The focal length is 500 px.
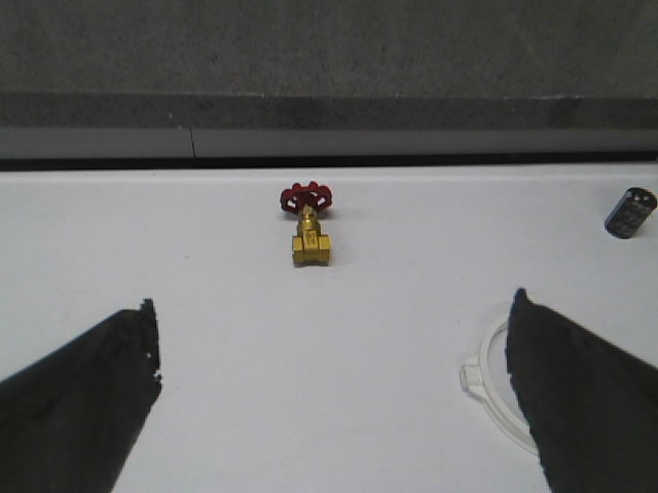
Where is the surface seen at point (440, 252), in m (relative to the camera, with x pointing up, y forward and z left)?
(-0.028, 0.497, -0.109)

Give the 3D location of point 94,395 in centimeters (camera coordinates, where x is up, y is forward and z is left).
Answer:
(-2.7, 7.9, 3.7)

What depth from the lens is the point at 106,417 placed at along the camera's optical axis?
82 mm

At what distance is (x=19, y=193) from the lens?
507mm

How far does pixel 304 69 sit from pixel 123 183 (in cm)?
22.2

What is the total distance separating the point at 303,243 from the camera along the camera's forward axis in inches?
18.34

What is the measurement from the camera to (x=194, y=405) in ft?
1.249

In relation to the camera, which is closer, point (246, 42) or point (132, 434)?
point (132, 434)

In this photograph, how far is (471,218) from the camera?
531 millimetres

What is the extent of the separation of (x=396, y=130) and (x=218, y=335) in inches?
11.32

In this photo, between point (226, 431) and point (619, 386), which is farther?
point (226, 431)

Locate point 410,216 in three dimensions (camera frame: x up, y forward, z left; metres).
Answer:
(0.008, 0.527, -0.085)

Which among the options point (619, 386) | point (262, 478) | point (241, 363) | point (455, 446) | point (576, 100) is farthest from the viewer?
point (576, 100)

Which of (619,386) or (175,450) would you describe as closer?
(619,386)

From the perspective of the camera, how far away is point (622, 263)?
0.504 meters

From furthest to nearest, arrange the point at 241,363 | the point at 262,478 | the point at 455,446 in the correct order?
the point at 241,363
the point at 455,446
the point at 262,478

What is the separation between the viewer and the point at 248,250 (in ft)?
1.584

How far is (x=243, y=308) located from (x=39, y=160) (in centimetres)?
28.2

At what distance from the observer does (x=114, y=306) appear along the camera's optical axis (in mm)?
432

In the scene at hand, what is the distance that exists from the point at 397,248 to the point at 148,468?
0.282 metres

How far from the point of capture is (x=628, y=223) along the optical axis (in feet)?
1.665

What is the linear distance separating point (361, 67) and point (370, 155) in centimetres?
9.8

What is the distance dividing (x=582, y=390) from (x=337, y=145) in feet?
1.600
